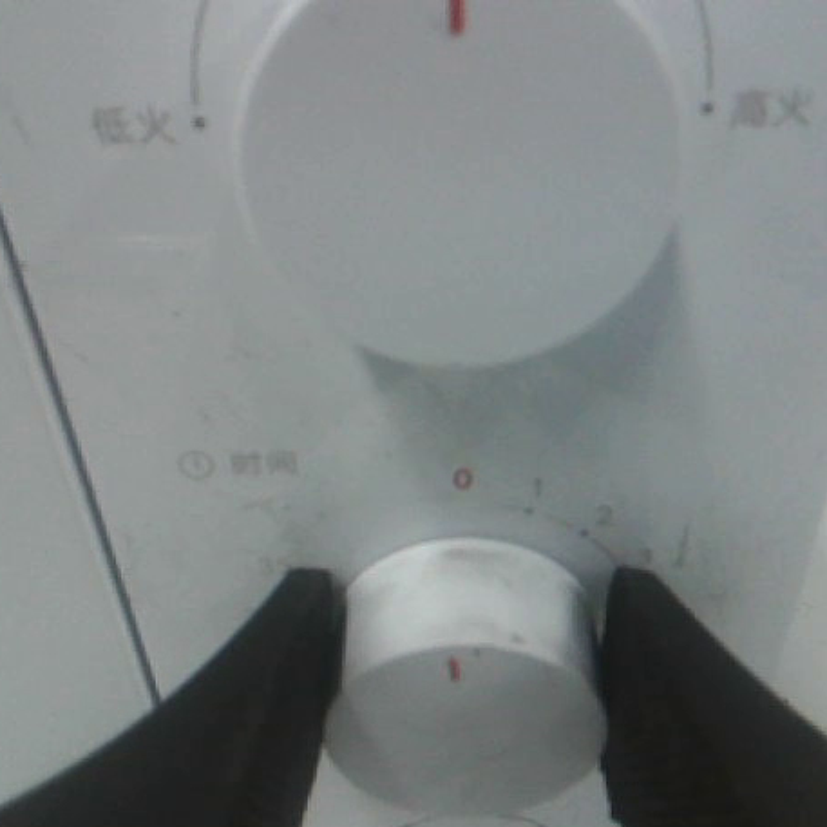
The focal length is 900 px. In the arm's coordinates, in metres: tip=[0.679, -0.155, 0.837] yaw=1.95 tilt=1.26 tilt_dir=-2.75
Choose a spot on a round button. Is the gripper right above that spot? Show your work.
Round button: at (458, 167)
Going straight down, the gripper lands at: (466, 636)
Error right in the image: about -0.001 m
Error up in the image: about -0.005 m (measured parallel to the ground, though from here the point appears above the landing spot)
Image right, in the arm's axes = (cos(yaw), sin(yaw)) = (cos(1.95), sin(1.95)) = (-0.370, 0.929)
Image up, in the arm's axes = (-sin(yaw), cos(yaw)) = (-0.929, -0.370)
Move = error right * image right + error up * image up = -0.001 * (-0.370, 0.929) + (-0.005) * (-0.929, -0.370) = (0.005, 0.001) m
New position = tip + move = (0.679, -0.155) + (0.005, 0.001) = (0.684, -0.154) m
Distance to move = sqrt(0.005^2 + 0.001^2) = 0.005 m
Lined up (within 0.02 m)? 0.005 < 0.02, so yes
